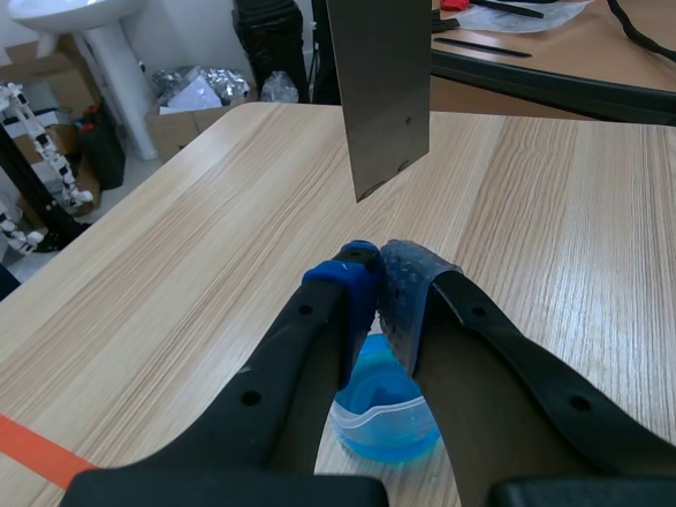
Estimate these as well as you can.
Distance, pixel (x=464, y=317) to pixel (x=597, y=423), in m? A rough figure will do. Digits only. 0.03
Verify: pixel (x=597, y=423) has smaller depth from the camera than pixel (x=310, y=319). yes
Is the distance from the camera to pixel (x=51, y=444) greater than the distance to pixel (x=273, y=171)? no
How far is pixel (x=51, y=444) located from pixel (x=509, y=383), in m? A rough figure will do. Digits only. 0.34
Give me the direct distance from pixel (x=310, y=319) to pixel (x=452, y=186). (in m) A rough figure will do. Digits only. 0.41
